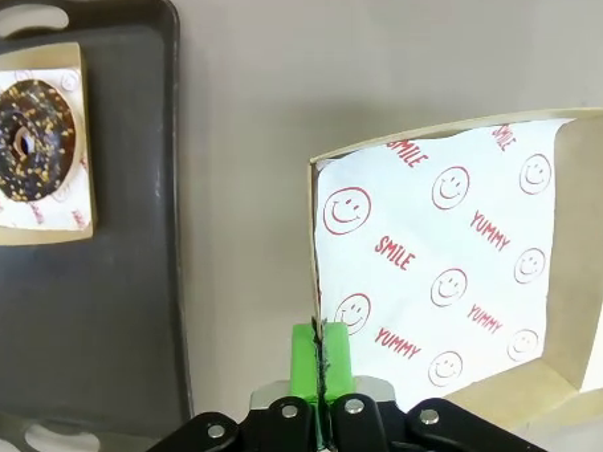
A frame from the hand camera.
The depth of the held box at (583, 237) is 0.177 metres.
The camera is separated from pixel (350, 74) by 0.349 metres.
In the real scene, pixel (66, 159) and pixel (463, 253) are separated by 0.284 metres, point to point.
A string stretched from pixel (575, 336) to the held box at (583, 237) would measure 0.047 metres.
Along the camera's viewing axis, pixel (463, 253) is 0.166 metres out.
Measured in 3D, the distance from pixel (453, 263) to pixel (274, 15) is 0.259 metres.
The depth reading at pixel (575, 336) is 0.189 metres.
